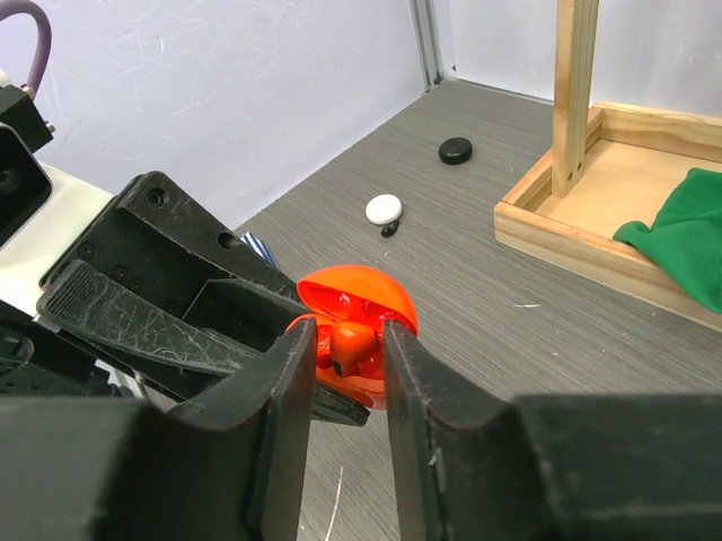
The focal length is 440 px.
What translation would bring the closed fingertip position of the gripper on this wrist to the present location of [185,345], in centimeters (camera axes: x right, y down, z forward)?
(-5.9, 0.8, 1.1)

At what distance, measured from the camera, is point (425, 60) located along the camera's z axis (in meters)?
0.83

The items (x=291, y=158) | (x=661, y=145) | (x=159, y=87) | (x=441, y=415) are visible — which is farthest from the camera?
(x=291, y=158)

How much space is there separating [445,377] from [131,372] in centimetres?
14.5

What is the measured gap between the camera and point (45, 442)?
3.2 cm

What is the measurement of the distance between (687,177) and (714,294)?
21.2 cm

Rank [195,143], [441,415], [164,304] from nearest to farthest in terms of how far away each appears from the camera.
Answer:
[441,415] → [164,304] → [195,143]

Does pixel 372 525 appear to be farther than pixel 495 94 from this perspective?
No

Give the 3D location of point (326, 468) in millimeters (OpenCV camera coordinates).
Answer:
(-26, 179, 409)

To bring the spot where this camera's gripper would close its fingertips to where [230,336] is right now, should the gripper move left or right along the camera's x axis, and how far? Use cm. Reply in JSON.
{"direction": "left", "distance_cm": 5.6}

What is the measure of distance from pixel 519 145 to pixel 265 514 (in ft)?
2.15

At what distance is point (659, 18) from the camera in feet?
1.72

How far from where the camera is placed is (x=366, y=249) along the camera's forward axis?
1.912ft

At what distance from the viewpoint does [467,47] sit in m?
0.78

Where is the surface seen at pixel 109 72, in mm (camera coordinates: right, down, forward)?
(-309, -256, 553)

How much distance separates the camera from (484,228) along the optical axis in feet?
1.80

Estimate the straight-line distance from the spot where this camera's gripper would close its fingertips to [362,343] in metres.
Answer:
0.008

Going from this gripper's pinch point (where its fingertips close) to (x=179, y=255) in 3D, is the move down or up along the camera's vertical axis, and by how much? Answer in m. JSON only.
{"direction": "up", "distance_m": 0.026}

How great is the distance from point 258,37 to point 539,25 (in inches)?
16.27

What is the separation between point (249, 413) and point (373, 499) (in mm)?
355

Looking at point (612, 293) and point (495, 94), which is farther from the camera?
point (495, 94)

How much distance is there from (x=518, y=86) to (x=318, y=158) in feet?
1.19

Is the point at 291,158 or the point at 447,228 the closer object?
the point at 447,228

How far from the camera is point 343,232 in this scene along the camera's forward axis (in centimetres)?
61.8

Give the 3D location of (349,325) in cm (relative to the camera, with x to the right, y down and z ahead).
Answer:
(-0.2, 1.7, 14.9)

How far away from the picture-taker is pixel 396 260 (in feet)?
1.82

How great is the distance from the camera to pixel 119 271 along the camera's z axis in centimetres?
17.5
